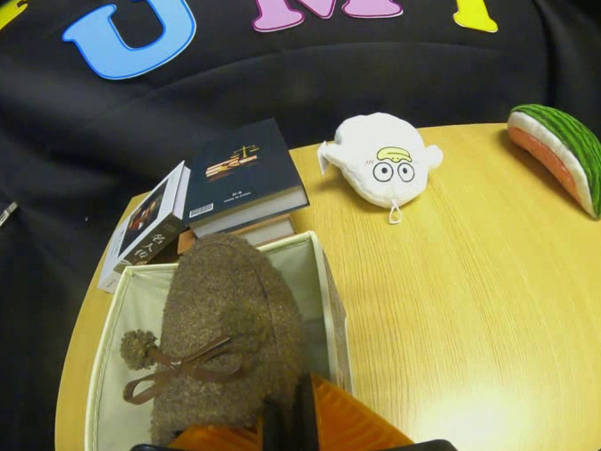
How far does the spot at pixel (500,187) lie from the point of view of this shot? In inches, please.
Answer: 16.8 inches
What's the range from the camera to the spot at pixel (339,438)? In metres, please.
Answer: 0.074 metres
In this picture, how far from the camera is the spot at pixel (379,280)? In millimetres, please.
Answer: 361 millimetres
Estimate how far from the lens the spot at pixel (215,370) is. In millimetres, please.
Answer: 106 millimetres
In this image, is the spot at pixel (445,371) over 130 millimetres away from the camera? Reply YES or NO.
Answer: YES
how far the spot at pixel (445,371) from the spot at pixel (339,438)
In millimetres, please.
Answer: 251 millimetres
